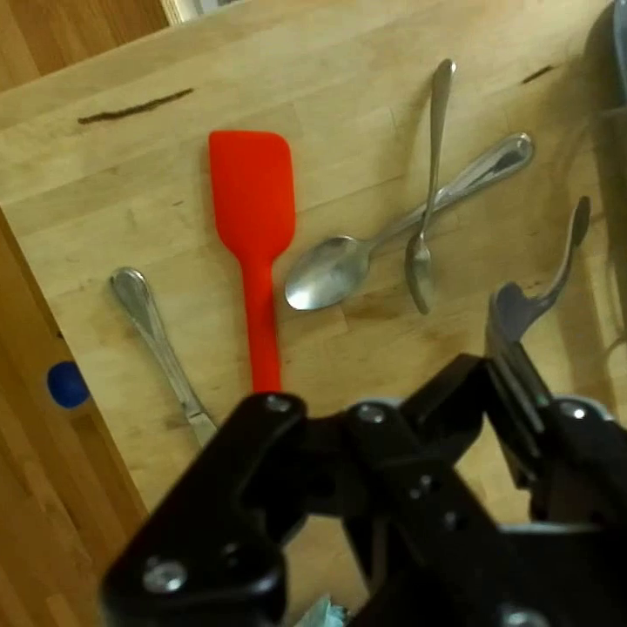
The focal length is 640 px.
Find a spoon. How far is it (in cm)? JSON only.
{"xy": [420, 264], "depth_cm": 44.8}
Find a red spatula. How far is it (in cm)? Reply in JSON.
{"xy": [249, 155], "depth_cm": 43.0}
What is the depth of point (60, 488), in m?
1.599
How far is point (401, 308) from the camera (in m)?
0.461
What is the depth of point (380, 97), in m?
0.422
